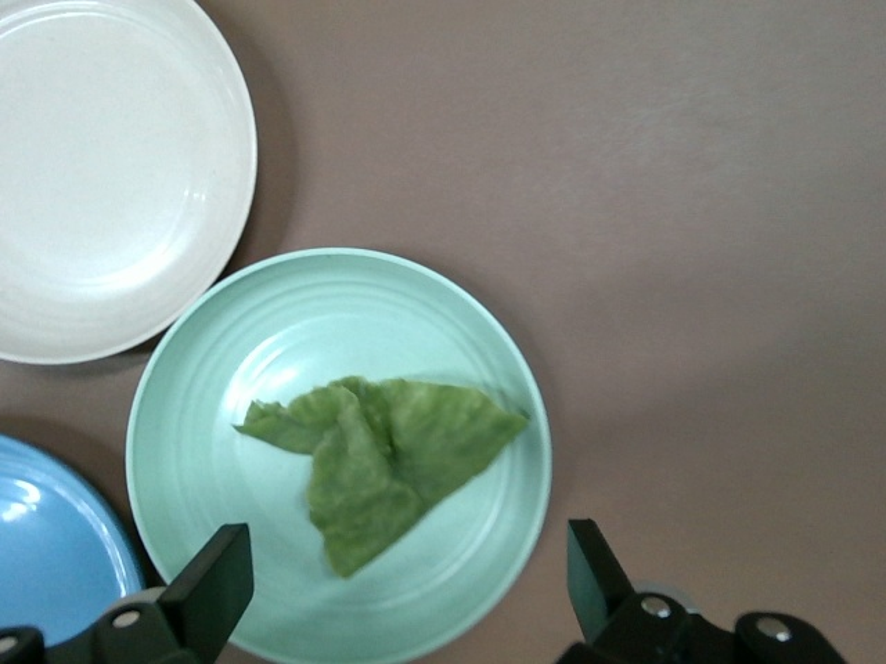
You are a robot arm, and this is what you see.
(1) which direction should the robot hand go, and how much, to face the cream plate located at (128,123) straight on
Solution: 14.6 centimeters left and 15.2 centimeters up
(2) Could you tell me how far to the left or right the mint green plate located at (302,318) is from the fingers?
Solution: 5.8 centimeters left
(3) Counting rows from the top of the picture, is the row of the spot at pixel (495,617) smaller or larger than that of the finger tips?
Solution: larger
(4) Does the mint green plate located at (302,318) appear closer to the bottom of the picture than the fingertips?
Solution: no
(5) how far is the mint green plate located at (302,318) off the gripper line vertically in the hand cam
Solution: 5.6 centimeters up
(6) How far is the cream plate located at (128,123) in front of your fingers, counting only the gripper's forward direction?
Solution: 12.0 centimeters
